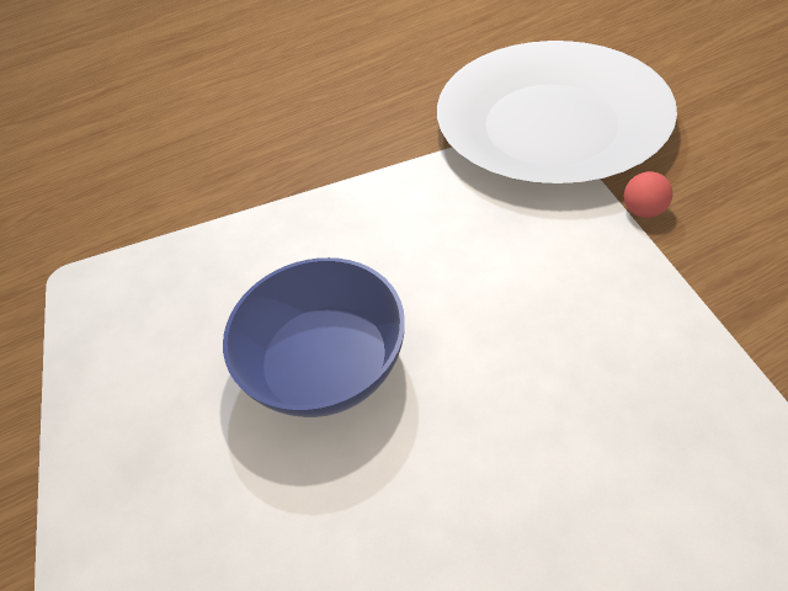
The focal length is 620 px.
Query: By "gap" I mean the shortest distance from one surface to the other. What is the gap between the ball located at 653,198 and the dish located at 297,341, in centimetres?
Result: 19.3 centimeters.
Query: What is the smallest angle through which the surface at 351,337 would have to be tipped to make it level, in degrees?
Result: 0 deg.
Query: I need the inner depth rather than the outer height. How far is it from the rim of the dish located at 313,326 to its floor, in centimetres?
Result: 3.4 centimeters.
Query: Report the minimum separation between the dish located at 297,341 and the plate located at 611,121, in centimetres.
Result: 14.1 centimeters.
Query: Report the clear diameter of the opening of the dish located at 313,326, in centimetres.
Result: 10.9 centimeters.
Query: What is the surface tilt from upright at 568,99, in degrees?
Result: 90 deg.
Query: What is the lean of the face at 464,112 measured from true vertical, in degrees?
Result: 63 deg.
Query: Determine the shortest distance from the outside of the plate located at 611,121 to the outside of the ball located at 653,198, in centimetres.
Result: 0.9 centimeters.
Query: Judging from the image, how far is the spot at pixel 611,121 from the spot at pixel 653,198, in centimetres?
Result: 12.2 centimeters.
